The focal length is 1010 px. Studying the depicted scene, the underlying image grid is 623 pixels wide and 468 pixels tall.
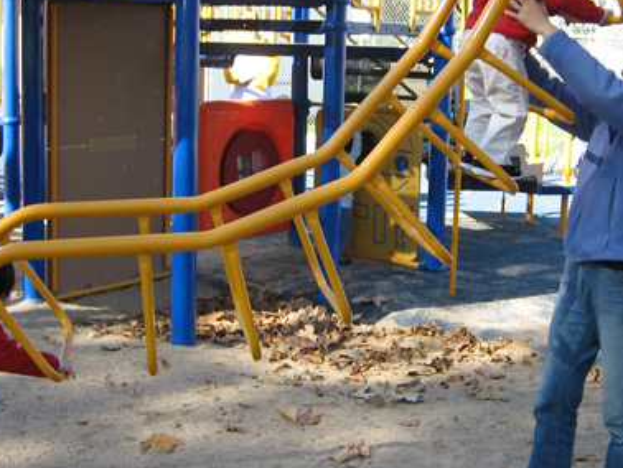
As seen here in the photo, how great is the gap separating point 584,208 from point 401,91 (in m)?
8.49

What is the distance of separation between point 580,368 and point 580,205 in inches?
22.9

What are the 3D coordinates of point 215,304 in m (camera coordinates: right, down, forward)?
(-0.71, 0.51, 7.45)

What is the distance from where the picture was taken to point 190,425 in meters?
5.05

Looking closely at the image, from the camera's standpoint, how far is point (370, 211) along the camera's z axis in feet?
29.9

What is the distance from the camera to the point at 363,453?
15.5 feet

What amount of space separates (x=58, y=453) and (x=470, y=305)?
3.80m

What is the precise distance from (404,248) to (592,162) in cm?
550

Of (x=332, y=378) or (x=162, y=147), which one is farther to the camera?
(x=162, y=147)

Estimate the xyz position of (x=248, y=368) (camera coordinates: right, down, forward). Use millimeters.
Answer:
(-376, 795, 6026)

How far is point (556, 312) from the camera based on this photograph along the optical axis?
367cm

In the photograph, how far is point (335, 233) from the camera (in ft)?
24.8

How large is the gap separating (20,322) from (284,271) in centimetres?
257

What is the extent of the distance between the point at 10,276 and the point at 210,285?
4640mm

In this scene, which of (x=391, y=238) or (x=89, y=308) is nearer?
(x=89, y=308)

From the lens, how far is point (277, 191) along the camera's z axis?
884 centimetres

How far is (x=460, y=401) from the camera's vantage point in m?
5.52

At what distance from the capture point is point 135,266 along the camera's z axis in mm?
7831

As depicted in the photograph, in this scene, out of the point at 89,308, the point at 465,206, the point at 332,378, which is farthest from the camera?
the point at 465,206

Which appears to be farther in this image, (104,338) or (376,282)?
(376,282)

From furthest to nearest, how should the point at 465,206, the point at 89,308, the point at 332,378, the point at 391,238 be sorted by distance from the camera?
the point at 465,206, the point at 391,238, the point at 89,308, the point at 332,378

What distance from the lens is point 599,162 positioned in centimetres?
344

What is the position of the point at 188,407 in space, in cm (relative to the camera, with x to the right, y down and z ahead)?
(-64, 91, 531)
